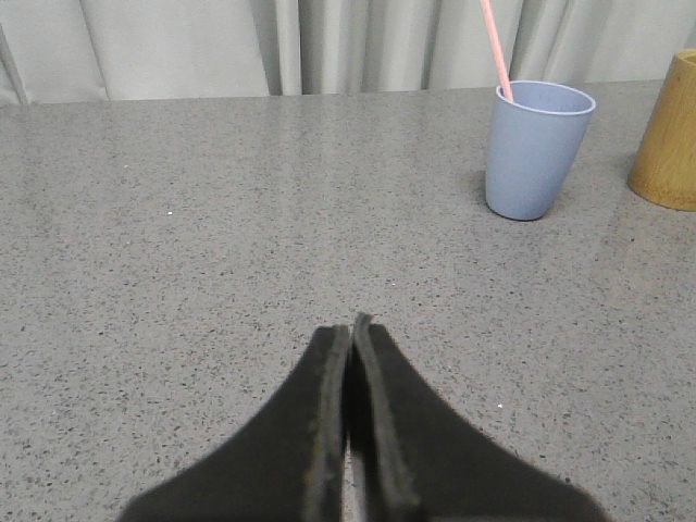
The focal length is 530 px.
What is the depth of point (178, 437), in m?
0.28
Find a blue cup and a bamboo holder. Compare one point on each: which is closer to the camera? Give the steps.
Blue cup: at (537, 129), depth ≈ 41.5 cm
Bamboo holder: at (663, 174), depth ≈ 49.8 cm
Comparison: 41.5 < 49.8
Answer: blue cup
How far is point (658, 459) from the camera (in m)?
0.28
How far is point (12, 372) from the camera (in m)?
0.31
